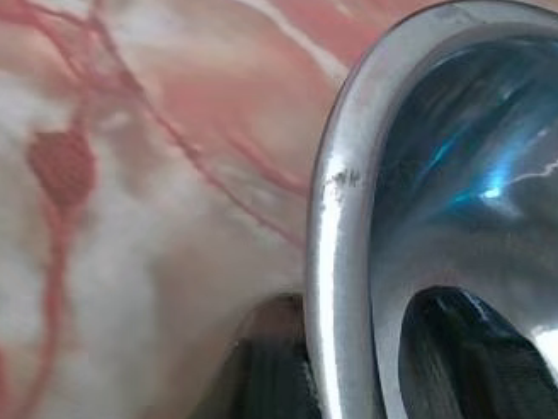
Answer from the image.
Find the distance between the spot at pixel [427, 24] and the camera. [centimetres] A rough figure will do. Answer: Roughly 12 centimetres from the viewpoint.
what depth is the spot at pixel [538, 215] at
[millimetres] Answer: Around 162 millimetres.
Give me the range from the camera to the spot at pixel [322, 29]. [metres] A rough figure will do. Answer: Somewhere near 0.22 metres.
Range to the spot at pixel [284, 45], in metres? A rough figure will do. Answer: That's 0.20 metres.
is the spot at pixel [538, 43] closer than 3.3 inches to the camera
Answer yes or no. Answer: No
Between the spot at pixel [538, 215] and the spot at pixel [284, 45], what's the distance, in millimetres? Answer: It's about 88 millimetres.
